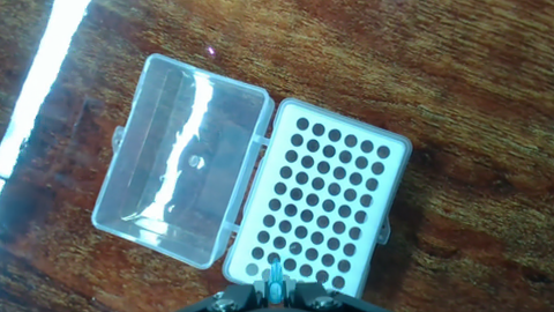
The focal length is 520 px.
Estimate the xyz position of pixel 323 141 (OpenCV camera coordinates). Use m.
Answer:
(0.029, -0.009, 0.320)

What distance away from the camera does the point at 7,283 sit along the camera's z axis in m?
0.386

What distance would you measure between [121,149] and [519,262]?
29.1cm

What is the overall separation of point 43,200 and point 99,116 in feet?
0.243

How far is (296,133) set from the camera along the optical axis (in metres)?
0.321

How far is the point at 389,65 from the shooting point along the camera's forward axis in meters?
0.374

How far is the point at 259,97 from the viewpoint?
372mm

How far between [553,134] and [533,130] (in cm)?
1.4

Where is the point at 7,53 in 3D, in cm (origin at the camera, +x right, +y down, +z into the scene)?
(-19.7, -7.5, 38.5)

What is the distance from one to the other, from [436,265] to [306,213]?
117 mm

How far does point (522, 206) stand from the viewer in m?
0.371

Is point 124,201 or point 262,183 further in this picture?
point 124,201

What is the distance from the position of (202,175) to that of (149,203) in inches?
1.69

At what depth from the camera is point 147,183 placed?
377 millimetres

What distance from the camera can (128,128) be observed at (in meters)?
0.365

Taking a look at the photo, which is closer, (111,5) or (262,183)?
(262,183)

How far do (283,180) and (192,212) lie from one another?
8.9cm

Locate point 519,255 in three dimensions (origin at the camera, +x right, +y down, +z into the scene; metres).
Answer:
(0.173, 0.071, 0.371)

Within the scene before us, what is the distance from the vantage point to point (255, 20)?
0.377m

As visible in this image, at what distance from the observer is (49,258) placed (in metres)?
0.385
